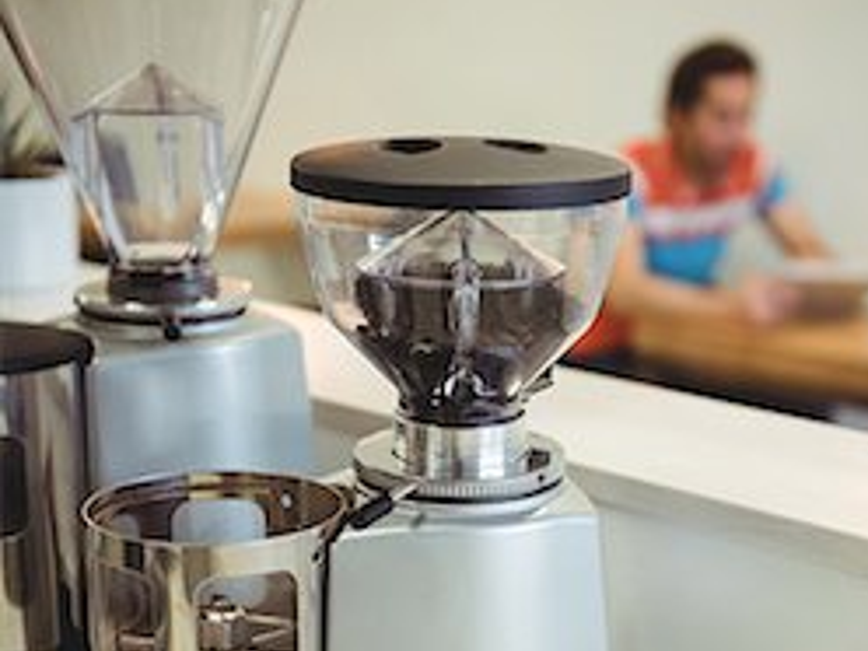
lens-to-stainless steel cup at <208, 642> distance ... 152 centimetres.
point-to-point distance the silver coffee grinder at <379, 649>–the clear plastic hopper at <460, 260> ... 21 centimetres.
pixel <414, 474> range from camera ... 153 centimetres.
